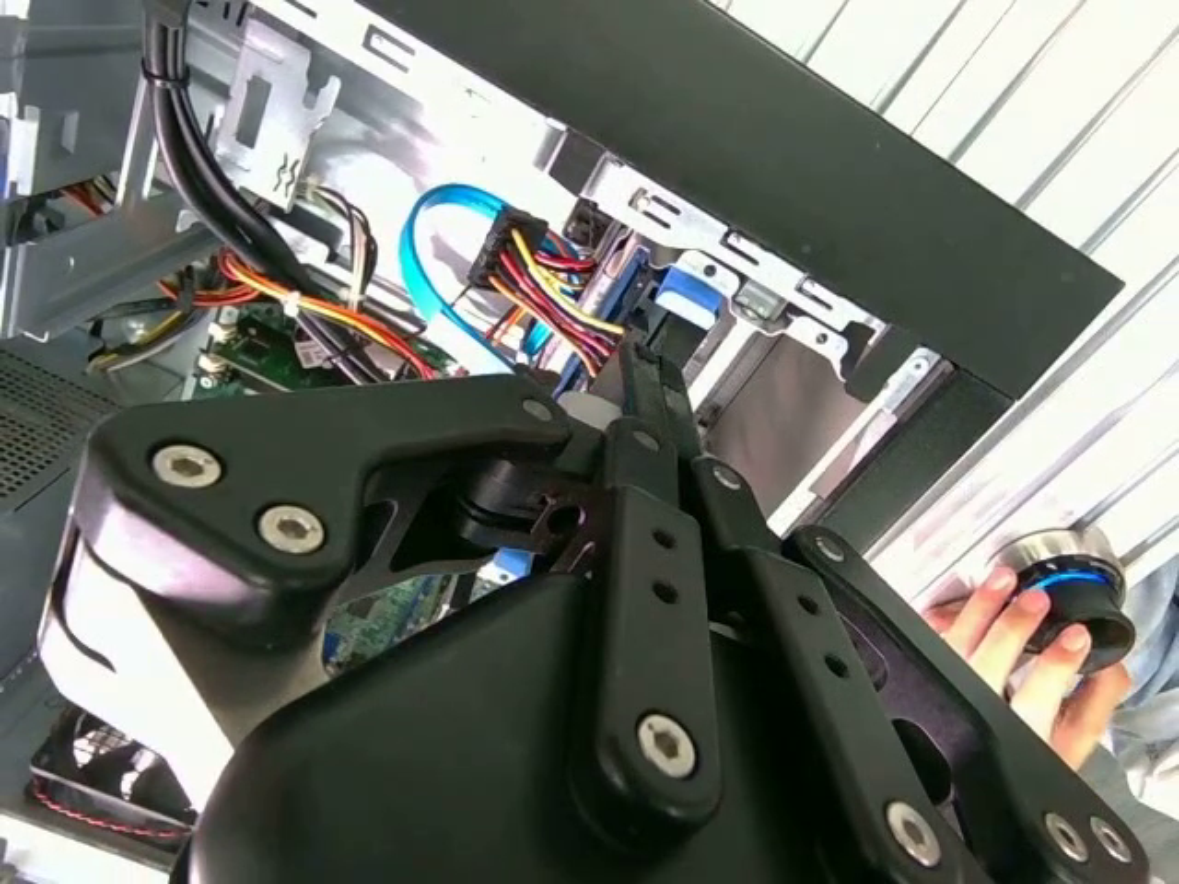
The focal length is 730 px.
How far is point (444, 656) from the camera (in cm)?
7.2
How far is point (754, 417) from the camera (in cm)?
33.6
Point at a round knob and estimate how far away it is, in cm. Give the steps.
Pixel: (1069, 575)
Endpoints: (1042, 531), (1098, 669)
Size in pixels = sqrt((1098 - 1042)^2 + (669 - 531)^2) = 149 px
Real size ≈ 7.6 cm
Depth = focal length * real size / size in pixels = 730 * 7.6 / 149 = 37.2 cm
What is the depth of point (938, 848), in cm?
6.6
